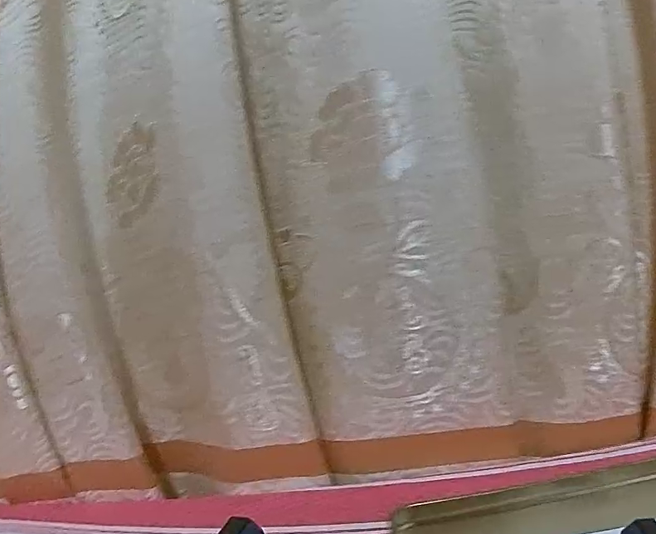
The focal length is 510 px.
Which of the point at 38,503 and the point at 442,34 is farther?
the point at 38,503

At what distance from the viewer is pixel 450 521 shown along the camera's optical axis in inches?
9.31

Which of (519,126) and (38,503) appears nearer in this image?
(519,126)

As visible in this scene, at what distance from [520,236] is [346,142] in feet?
0.487

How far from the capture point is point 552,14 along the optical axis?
333mm

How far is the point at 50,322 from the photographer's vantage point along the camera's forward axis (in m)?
0.368

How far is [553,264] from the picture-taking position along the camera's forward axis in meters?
0.363

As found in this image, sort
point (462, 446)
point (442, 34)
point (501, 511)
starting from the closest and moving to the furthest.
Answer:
point (501, 511) → point (442, 34) → point (462, 446)

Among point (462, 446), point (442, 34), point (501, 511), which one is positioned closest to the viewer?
point (501, 511)

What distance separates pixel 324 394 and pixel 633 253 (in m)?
0.263

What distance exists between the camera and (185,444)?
408 mm

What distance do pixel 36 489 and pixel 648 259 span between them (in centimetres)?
57.7

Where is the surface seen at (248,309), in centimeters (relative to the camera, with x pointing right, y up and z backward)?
(-5.7, -2.9, -36.5)

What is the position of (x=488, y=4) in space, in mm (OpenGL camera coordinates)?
(115, 222, -367)

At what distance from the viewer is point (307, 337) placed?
0.384m

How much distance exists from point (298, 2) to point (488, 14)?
0.149 metres

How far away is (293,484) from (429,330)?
163 millimetres

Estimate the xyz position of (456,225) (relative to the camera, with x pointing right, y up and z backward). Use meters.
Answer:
(0.088, 0.030, -0.350)

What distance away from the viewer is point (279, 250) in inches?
15.25

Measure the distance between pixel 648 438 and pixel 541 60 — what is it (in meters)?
0.329

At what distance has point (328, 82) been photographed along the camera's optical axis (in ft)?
1.174

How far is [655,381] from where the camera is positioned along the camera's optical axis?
353 millimetres

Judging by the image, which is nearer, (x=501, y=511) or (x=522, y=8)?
(x=501, y=511)
